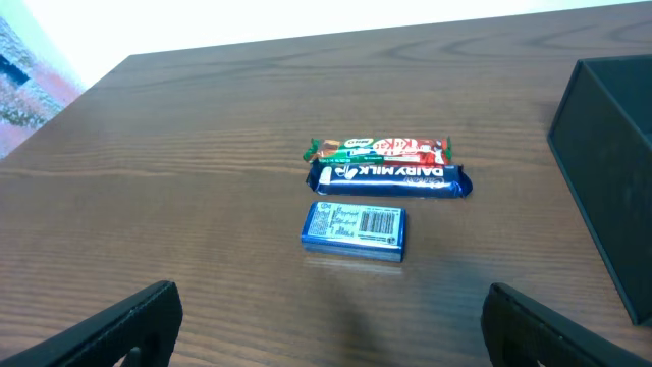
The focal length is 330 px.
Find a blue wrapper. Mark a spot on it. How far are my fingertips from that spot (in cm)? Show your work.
Where the fingertips would meet: pixel (325, 300), depth ≈ 9.5 cm
Blue wrapper: pixel (368, 179), depth ≈ 29.3 cm
Ahead = object depth − fingertip depth = 29.3 − 9.5 = 19.8 cm
Right of the fingertips ≈ 3.6 cm
Down from the fingertips ≈ -3.7 cm
Straight-line distance = √(ahead² + right² + down²) = √(19.8² + 3.6² + (-3.7)²) = 20.5 cm
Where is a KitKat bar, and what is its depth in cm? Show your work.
Pixel: (394, 151)
Opposite edges: (307, 151), (450, 151)
Size in pixels = 450 − 307 = 143 px
Physical size ≈ 13.7 cm
Distance = focal length × physical size / size in pixels = 330 × 13.7 / 143 = 31.6 cm
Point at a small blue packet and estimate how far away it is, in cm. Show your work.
Pixel: (351, 229)
Opposite edges: (305, 224), (403, 235)
Size in pixels = √((403 − 305)² + (235 − 224)²) = 99 px
Physical size ≈ 7.5 cm
Distance = focal length × physical size / size in pixels = 330 × 7.5 / 99 = 25.0 cm
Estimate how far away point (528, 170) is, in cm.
29.2
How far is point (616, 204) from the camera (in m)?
0.216
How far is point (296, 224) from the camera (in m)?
0.291
